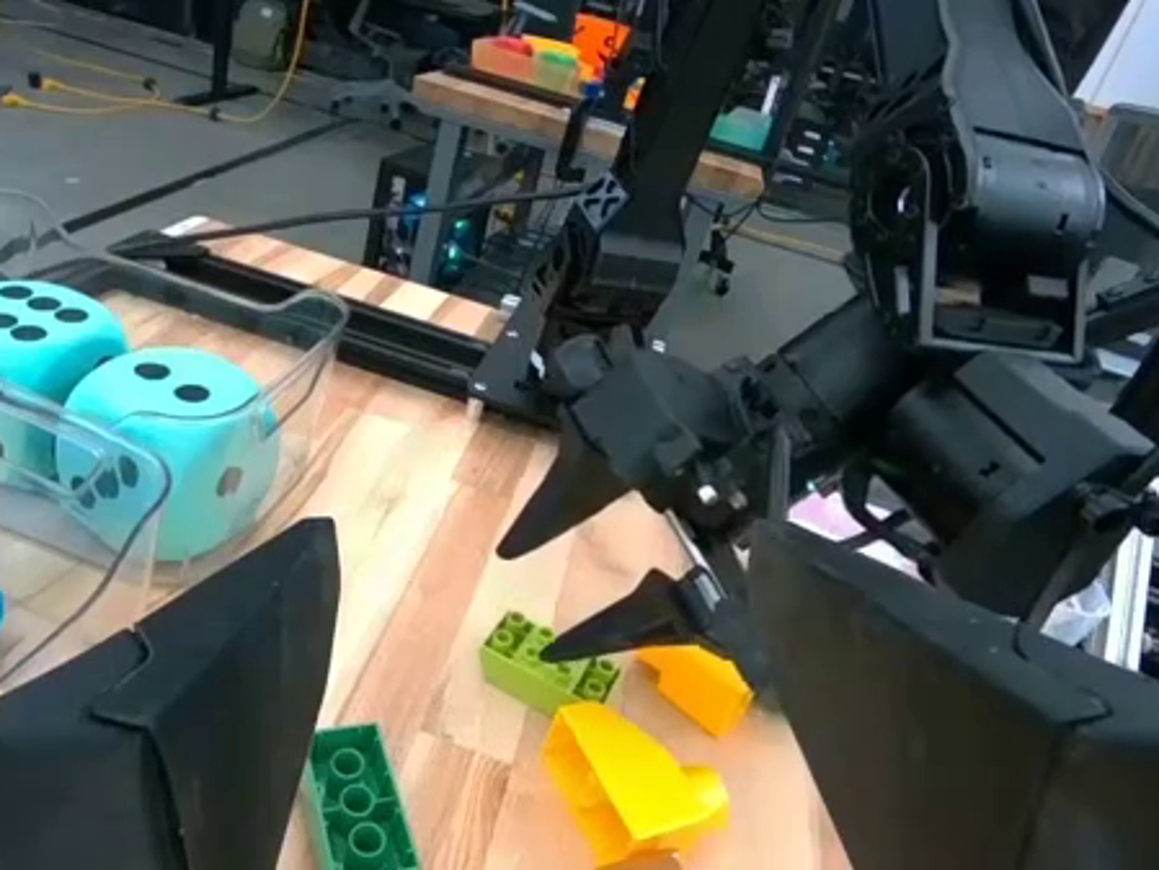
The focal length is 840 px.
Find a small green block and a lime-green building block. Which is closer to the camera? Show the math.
Small green block: at (360, 827), depth ≈ 30.3 cm
Lime-green building block: at (551, 685), depth ≈ 38.7 cm
Comparison: 30.3 < 38.7
Closer to the camera: small green block
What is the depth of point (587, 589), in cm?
47.9
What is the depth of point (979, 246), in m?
0.280
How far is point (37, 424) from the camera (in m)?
0.400
